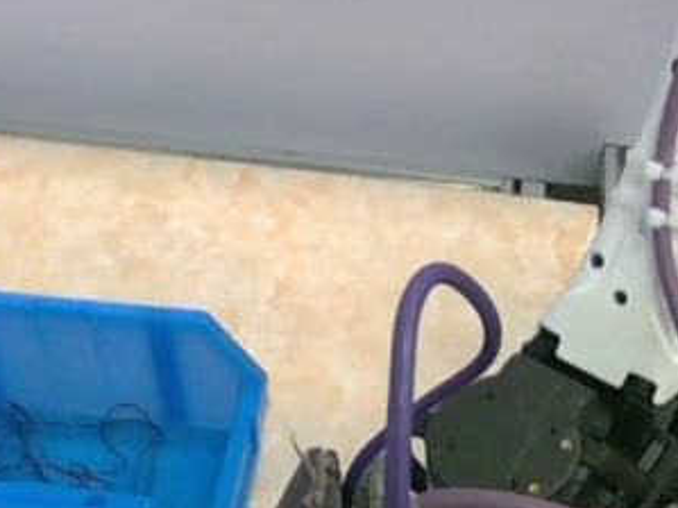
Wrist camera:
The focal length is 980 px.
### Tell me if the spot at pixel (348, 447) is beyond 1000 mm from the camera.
no

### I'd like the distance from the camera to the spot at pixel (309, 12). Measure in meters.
~0.885 m

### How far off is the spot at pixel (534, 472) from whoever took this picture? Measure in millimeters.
~346 mm

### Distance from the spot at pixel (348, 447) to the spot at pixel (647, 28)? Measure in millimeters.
~437 mm

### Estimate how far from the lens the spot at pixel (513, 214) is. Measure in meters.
~0.868 m

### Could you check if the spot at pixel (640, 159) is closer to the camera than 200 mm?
no

